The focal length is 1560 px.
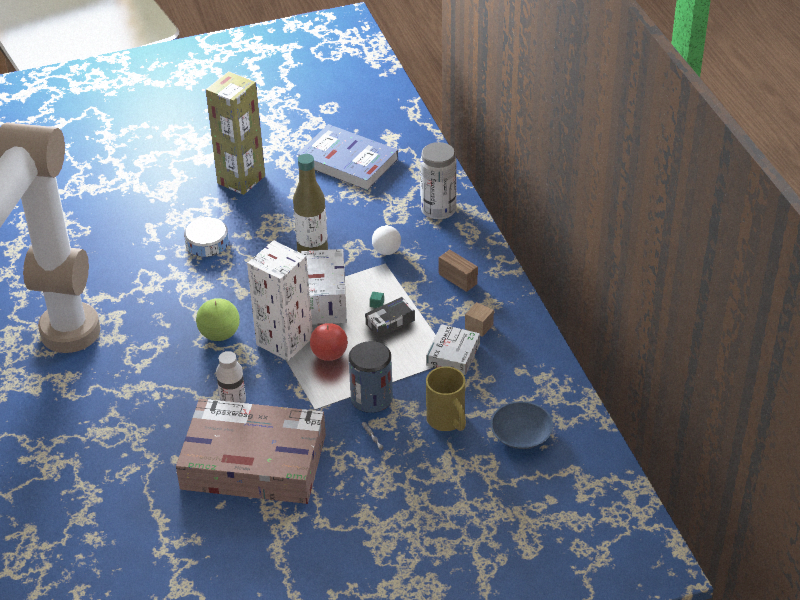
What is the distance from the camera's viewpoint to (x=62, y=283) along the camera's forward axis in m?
2.74

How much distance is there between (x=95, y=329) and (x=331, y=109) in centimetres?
81.1

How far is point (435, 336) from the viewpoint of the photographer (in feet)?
9.25

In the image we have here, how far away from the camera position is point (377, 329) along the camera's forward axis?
2847 millimetres

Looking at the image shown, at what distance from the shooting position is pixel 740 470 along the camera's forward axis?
2733 mm

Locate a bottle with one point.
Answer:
(230, 378)

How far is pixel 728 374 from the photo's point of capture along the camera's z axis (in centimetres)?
268.6

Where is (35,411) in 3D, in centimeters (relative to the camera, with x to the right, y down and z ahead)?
(-64.0, 19.6, 274.6)

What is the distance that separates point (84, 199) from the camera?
317.2 cm

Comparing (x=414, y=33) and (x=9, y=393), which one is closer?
(x=9, y=393)

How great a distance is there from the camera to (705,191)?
2.60m

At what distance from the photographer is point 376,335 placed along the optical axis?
2863mm

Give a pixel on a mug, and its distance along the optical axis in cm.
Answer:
[445,399], 263.9 cm

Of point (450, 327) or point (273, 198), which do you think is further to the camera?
point (273, 198)

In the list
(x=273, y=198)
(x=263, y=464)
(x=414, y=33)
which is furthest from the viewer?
(x=414, y=33)

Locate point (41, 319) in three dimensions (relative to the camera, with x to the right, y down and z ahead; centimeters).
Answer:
(-65.7, 3.6, 286.6)

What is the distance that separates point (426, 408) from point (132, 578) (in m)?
0.58

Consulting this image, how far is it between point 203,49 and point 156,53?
4.19 inches

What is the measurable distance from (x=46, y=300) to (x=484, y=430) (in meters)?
0.82
